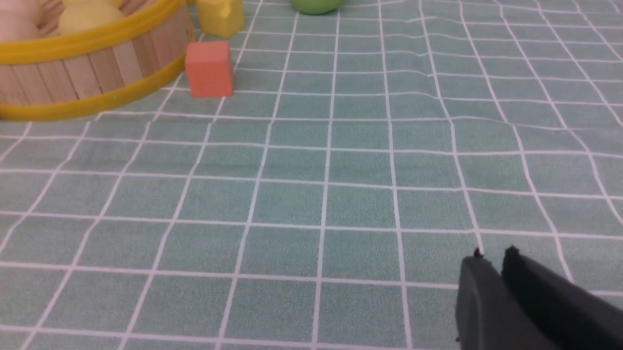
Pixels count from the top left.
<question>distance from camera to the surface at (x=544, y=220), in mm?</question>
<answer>266 millimeters from the camera.</answer>
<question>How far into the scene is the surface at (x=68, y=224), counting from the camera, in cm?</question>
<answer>That's 28.9 centimeters.</answer>
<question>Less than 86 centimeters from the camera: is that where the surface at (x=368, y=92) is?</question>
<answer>Yes.</answer>
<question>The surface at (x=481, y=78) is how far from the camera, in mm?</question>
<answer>Close to 383 millimeters.</answer>
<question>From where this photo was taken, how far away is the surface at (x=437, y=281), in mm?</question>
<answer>237 millimeters from the camera.</answer>
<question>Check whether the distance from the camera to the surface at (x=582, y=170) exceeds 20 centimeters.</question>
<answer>Yes.</answer>
